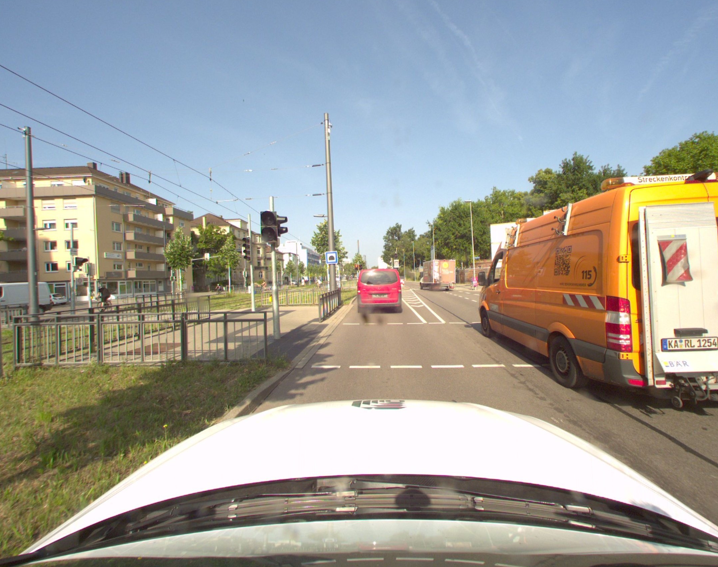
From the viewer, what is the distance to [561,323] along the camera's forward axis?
14.3 ft

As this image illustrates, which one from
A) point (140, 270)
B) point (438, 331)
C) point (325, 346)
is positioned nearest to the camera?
point (325, 346)

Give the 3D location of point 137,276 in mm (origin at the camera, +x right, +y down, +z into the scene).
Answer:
(-32560, -1065, 49601)

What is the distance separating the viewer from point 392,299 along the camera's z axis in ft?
42.0

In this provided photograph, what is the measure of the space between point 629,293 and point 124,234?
195ft

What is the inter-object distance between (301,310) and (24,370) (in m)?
10.2

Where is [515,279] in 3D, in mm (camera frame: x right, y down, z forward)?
(2978, -71, 5982)

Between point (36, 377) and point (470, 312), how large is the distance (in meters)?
12.1

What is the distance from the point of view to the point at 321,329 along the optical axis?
9582 millimetres

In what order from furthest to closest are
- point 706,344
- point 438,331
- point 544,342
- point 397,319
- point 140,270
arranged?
point 140,270, point 397,319, point 438,331, point 544,342, point 706,344

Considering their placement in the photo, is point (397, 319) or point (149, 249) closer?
point (397, 319)

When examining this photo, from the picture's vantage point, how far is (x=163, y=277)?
55.7 metres

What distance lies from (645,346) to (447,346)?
4011mm

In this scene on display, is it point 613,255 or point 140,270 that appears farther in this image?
point 140,270

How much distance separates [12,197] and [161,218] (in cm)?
1755

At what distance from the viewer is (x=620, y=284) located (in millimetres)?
3260

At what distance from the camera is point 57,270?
44841 millimetres

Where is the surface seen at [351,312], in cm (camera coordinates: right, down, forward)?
(-27, 124, 1437)

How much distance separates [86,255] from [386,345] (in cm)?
5262

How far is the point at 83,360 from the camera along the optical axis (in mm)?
5970

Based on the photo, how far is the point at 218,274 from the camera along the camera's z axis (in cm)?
6722

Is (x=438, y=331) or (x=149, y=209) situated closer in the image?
(x=438, y=331)

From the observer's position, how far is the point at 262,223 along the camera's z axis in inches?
311
